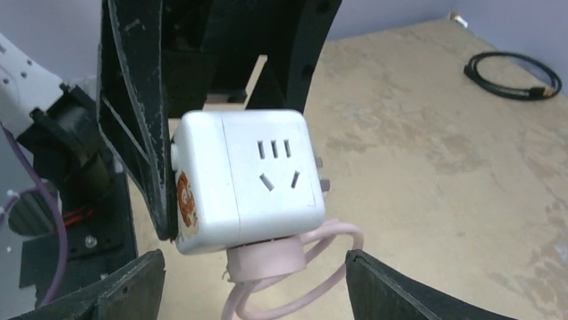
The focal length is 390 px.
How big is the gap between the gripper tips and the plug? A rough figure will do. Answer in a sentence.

From the end effector fingertips to the plug it is 3 cm.

